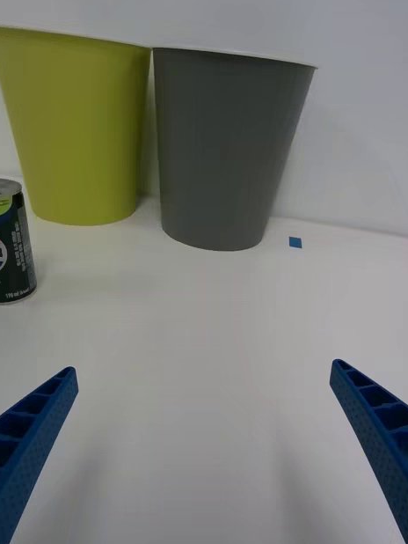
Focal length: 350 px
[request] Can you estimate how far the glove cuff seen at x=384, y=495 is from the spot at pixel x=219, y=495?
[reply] can't see any glove cuff
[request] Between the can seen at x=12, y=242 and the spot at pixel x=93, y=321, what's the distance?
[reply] about 0.097 m
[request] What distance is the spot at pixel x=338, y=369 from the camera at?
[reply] about 0.139 m
